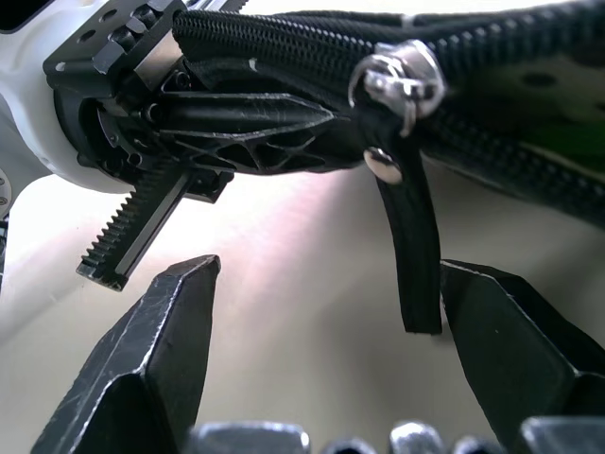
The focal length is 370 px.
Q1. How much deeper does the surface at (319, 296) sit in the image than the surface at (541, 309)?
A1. 5.7 centimeters

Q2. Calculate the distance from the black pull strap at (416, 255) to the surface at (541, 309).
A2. 2.4 centimeters

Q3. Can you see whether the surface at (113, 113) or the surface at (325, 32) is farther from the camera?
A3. the surface at (113, 113)

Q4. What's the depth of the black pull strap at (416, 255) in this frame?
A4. 7.3 centimeters

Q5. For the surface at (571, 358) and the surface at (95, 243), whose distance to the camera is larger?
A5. the surface at (95, 243)

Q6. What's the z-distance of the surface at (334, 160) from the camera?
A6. 8.5 centimeters

